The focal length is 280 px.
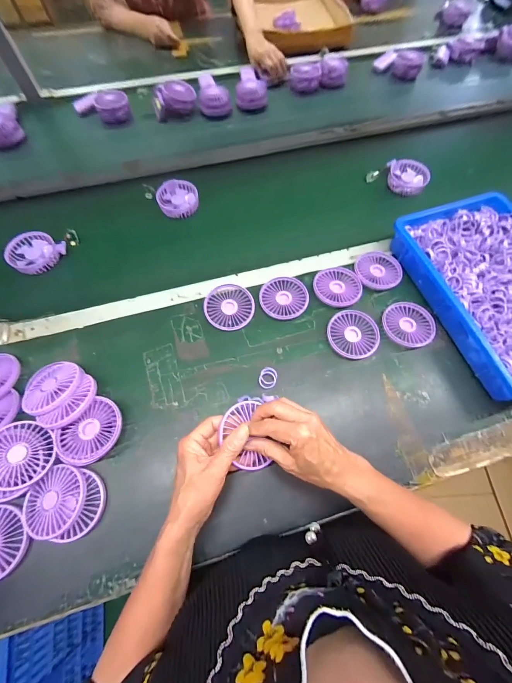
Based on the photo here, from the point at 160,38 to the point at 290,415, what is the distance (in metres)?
1.247

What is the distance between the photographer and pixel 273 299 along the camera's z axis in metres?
0.514

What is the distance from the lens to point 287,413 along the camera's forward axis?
0.339 metres

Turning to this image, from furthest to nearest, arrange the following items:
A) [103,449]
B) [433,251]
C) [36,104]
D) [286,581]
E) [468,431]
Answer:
1. [36,104]
2. [433,251]
3. [468,431]
4. [103,449]
5. [286,581]

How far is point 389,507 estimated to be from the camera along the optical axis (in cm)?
31.6

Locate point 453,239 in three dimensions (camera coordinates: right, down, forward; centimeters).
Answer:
(36.3, -18.7, 51.7)

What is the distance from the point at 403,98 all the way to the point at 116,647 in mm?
1387

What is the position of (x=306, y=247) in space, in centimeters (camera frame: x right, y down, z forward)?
(15.9, -29.6, 88.6)

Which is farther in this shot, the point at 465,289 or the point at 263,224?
the point at 263,224

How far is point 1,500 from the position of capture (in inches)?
14.55

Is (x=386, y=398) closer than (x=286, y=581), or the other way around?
(x=286, y=581)

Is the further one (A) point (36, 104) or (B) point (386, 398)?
(A) point (36, 104)

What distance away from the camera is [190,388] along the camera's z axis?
460 millimetres

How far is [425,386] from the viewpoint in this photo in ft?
1.533

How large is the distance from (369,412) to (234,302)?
293 millimetres

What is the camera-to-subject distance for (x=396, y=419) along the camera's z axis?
0.448 metres

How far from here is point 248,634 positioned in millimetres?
208

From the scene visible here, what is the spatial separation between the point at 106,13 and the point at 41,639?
175.8 cm

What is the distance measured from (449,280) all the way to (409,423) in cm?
25.3

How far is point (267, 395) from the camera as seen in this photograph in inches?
17.63

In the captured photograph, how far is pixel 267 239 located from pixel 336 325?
50.9cm

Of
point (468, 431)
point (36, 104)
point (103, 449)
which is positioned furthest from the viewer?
point (36, 104)

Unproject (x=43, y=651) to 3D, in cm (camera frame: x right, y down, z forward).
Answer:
(-48.3, 70.4, 64.0)
